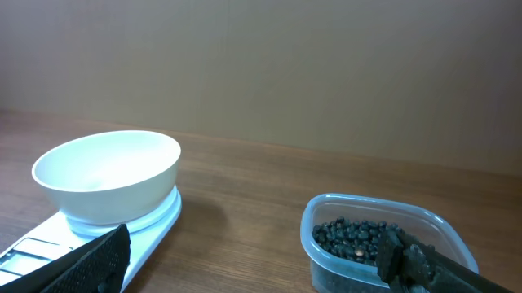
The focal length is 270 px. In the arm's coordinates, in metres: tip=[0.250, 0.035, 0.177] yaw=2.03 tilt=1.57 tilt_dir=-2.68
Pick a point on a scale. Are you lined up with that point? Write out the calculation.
Scale: pixel (60, 234)
Spot straight below the gripper: below the picture
Error right in the picture ≈ -0.229 m
Error up in the picture ≈ 0.169 m
Picture right, in the arm's axes = (cos(yaw), sin(yaw)) = (cos(2.03), sin(2.03)) = (-0.443, 0.896)
Picture up, in the arm's axes = (-sin(yaw), cos(yaw)) = (-0.896, -0.443)
Move = error right × picture right + error up × picture up = -0.229 × (-0.443, 0.896) + 0.169 × (-0.896, -0.443) = (-0.050, -0.280) m
New position = tip + move = (0.250, 0.035) + (-0.050, -0.280) = (0.200, -0.245) m
Length of the move = √((-0.050)² + (-0.280)²) = 0.284 m
Lined up (within 0.02 m)? 0.284 ≥ 0.02, so no
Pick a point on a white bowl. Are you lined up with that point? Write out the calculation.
White bowl: pixel (106, 174)
Spot straight below the gripper: below the picture
Error right in the picture ≈ -0.221 m
Error up in the picture ≈ 0.266 m
Picture right, in the arm's axes = (cos(yaw), sin(yaw)) = (cos(2.03), sin(2.03)) = (-0.443, 0.896)
Picture up, in the arm's axes = (-sin(yaw), cos(yaw)) = (-0.896, -0.443)
Move = error right × picture right + error up × picture up = -0.221 × (-0.443, 0.896) + 0.266 × (-0.896, -0.443) = (-0.140, -0.316) m
New position = tip + move = (0.250, 0.035) + (-0.140, -0.316) = (0.110, -0.281) m
Length of the move = √((-0.140)² + (-0.316)²) = 0.346 m
Lined up (within 0.02 m)? 0.346 ≥ 0.02, so no
